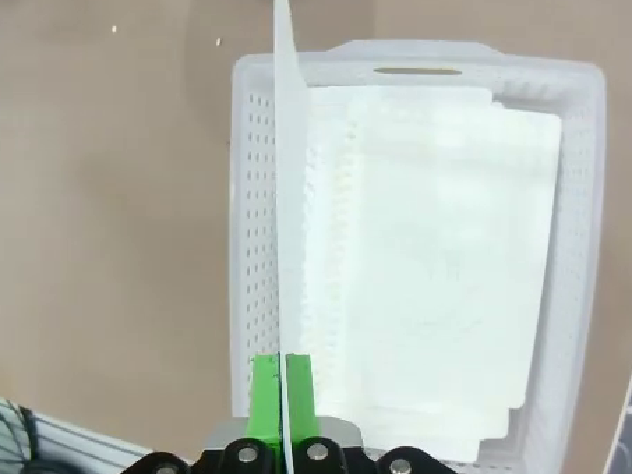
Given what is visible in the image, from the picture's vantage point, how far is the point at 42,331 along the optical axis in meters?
0.448

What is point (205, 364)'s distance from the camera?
40.3cm

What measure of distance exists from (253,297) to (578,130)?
0.754 feet

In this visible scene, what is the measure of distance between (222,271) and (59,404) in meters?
0.248

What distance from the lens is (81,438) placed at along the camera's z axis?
2.085 feet

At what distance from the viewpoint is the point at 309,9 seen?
351mm

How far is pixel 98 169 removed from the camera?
410 millimetres

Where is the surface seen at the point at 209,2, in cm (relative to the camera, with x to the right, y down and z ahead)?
(-8.4, -18.7, 36.9)

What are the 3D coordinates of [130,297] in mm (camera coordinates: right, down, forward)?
(-160, 50, 415)

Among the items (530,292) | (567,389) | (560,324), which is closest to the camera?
(567,389)

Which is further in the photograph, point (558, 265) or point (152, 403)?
point (152, 403)

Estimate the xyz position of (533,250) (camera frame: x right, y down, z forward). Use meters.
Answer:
(0.148, 0.007, 0.324)

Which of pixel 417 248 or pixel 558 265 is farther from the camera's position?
pixel 417 248

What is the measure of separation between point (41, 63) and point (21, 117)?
0.184ft

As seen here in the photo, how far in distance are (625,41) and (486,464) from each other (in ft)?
1.078

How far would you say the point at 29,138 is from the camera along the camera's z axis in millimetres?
428

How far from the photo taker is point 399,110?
1.090ft

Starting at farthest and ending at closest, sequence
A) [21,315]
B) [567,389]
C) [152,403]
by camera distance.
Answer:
[21,315], [152,403], [567,389]

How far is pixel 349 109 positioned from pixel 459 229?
0.362 feet

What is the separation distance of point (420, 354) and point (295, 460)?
0.271m

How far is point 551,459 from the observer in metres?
0.264

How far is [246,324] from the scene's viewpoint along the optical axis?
31.6 centimetres

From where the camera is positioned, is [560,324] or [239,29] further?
[239,29]
